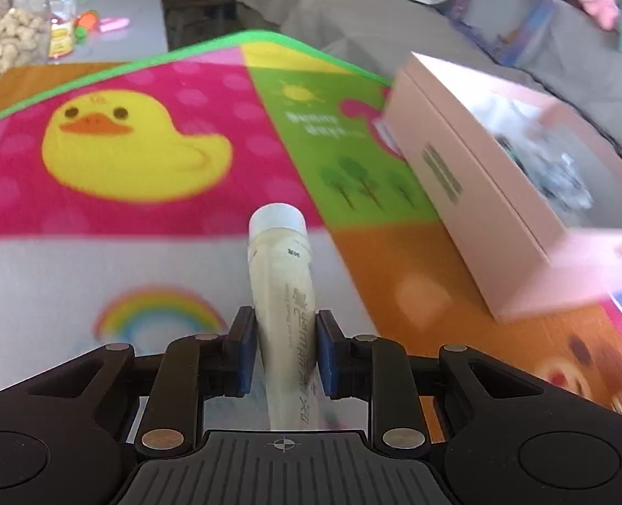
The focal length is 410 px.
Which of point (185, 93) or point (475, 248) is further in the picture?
point (185, 93)

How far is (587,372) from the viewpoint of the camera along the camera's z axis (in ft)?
0.675

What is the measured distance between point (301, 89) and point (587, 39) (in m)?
1.038

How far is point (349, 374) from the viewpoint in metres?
0.101

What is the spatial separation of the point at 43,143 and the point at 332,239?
185 mm

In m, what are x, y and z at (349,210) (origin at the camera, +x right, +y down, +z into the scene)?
(0.024, -0.025, 0.246)

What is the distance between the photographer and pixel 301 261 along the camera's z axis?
146mm

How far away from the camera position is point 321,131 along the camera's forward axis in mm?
300

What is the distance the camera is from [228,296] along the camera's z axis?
0.181m

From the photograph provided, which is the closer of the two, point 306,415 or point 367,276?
point 306,415

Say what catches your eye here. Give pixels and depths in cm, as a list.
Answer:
- open pink box [516, 211]: 20.1 cm
- cream tube [284, 298]: 13.4 cm
- colourful mat [139, 217]: 19.4 cm

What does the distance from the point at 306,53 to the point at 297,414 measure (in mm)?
365

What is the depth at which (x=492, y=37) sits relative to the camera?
106.8 centimetres

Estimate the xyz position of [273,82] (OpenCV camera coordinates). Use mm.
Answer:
(-31, -148, 334)

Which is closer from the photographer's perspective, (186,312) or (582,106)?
(186,312)

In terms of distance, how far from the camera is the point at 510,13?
3.296 ft

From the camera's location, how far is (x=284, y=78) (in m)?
0.344

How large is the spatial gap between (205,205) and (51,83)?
0.208 metres
